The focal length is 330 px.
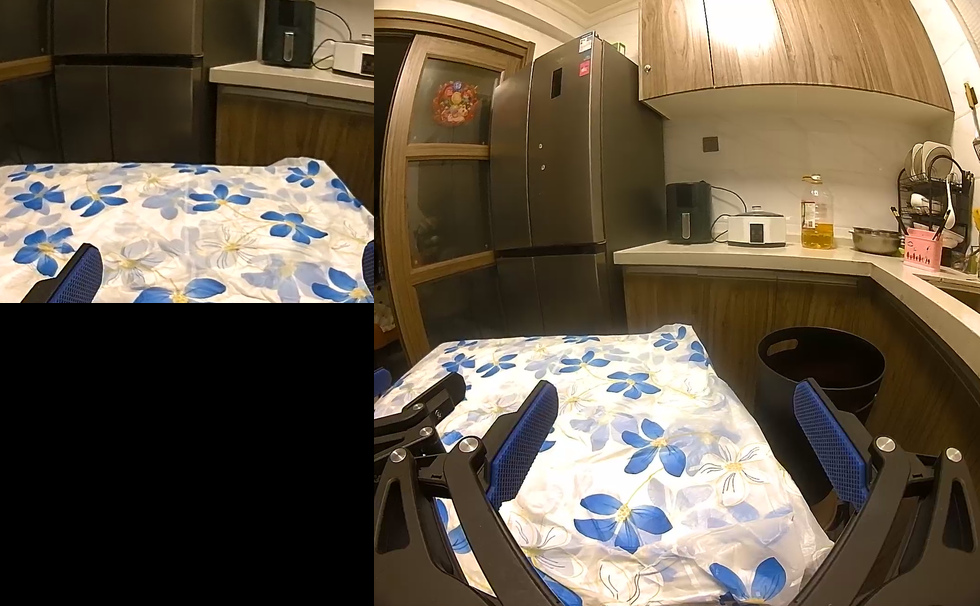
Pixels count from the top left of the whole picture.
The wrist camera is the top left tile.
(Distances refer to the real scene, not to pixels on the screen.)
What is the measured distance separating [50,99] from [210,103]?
0.80 m

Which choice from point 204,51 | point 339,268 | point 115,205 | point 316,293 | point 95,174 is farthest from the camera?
point 204,51

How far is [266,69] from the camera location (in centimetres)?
113.0

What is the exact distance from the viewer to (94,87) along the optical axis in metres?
1.22

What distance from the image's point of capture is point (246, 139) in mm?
1126

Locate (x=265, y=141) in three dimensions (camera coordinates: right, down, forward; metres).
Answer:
(0.271, -0.036, 1.092)

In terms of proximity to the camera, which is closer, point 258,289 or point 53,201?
point 258,289

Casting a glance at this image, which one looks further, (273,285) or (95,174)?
(95,174)

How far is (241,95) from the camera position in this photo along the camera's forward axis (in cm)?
108.2

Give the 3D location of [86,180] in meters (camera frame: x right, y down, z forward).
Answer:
(-0.189, 0.054, 0.586)

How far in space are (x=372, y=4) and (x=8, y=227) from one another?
5.157 ft

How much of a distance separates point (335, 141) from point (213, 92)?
1.493ft

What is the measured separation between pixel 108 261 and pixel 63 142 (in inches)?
45.57

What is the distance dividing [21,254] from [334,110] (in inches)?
36.84

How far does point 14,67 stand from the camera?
46.61 inches

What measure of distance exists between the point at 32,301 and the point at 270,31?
1343mm

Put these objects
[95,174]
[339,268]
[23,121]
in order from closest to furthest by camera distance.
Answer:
1. [339,268]
2. [95,174]
3. [23,121]

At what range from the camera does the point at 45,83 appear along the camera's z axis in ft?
4.59

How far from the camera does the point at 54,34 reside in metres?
1.26

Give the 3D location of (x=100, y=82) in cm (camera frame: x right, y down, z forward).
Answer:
(-33.5, -26.2, 119.1)

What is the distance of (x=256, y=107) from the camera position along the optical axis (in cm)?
107.0

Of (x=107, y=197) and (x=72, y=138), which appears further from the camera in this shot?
(x=72, y=138)

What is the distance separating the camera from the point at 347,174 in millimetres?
982
